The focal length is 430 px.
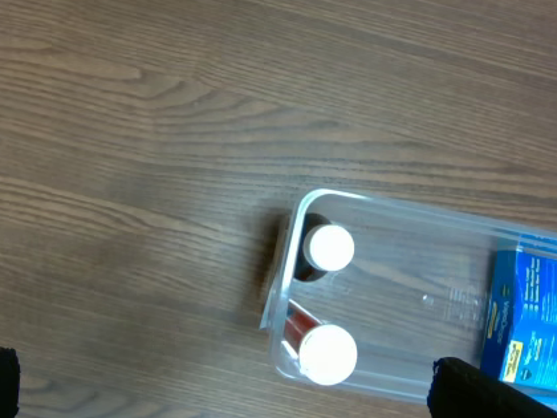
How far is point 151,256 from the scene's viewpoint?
0.37m

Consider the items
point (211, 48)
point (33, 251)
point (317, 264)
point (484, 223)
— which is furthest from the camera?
point (484, 223)

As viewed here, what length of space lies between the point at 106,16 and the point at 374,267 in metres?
0.33

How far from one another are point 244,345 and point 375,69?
284mm

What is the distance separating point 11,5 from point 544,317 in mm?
540

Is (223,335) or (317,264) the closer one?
(317,264)

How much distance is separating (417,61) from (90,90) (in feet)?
1.01

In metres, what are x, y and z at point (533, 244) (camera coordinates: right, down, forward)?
(0.221, 0.032, 0.405)

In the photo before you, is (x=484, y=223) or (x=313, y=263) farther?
(x=484, y=223)

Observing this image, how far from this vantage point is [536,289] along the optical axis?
396 millimetres

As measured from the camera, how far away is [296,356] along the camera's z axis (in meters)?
0.26

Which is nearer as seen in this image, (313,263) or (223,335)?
(313,263)

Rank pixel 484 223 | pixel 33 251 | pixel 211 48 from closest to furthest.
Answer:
1. pixel 33 251
2. pixel 211 48
3. pixel 484 223

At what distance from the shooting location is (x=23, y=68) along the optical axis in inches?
14.09

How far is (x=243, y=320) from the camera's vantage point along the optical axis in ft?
1.25

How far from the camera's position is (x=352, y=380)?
395 mm

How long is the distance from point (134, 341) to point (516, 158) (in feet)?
1.31

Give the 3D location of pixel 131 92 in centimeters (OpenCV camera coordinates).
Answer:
(-13.2, -10.5, 37.6)

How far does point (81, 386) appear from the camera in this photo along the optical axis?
34.6 cm

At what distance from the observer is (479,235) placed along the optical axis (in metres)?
0.43

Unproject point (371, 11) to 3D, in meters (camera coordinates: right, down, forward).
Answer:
(0.088, -0.189, 0.430)

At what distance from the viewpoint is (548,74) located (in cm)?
46.2

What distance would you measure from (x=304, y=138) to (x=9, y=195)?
0.874 feet
